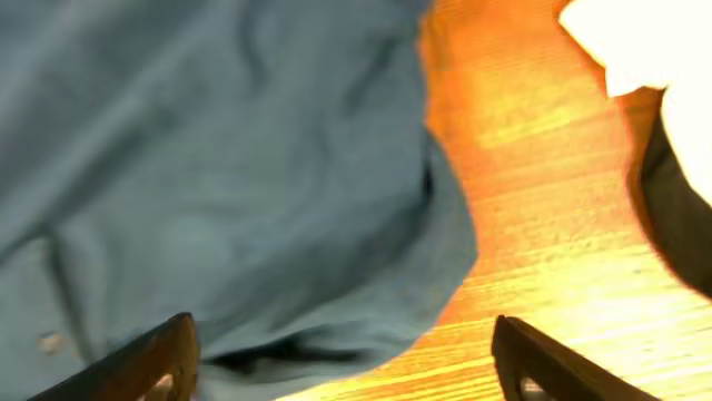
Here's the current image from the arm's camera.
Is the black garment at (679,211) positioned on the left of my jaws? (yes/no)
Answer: No
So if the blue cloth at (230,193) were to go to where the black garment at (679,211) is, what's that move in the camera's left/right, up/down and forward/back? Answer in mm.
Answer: Right: 241mm, down: 10mm, back: 20mm
